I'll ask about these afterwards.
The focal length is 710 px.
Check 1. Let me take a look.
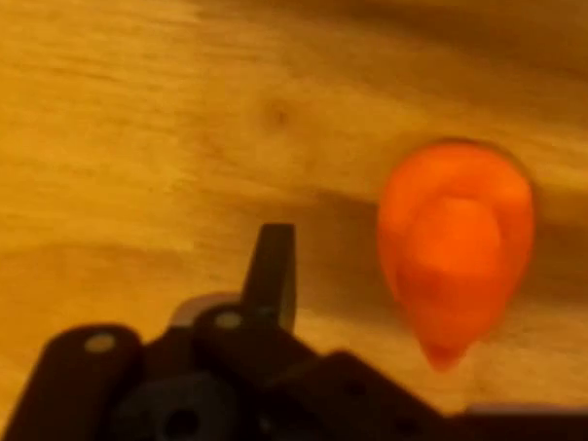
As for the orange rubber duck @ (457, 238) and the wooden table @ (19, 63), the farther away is the wooden table.
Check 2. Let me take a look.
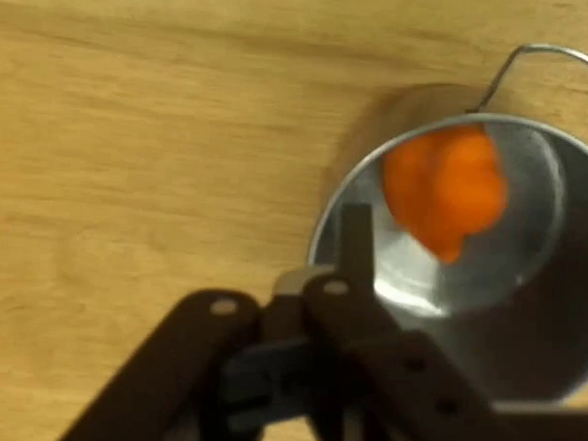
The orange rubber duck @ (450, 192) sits 0.212m from the camera.
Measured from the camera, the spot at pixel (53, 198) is 0.269m away.
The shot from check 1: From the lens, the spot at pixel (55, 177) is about 0.199m away.
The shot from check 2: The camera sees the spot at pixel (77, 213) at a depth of 0.271m.
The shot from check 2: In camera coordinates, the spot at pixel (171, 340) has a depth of 0.111m.
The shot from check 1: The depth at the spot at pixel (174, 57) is 0.176m.
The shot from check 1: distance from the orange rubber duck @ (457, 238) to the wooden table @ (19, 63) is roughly 0.119m
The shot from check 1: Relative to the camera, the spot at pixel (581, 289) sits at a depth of 0.175m.
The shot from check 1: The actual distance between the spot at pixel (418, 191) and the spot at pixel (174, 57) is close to 0.068m.
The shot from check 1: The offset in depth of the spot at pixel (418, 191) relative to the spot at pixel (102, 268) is -0.048m.
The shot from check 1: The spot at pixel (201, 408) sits 0.118m from the camera.
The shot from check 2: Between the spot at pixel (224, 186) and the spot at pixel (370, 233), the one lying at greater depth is the spot at pixel (224, 186).
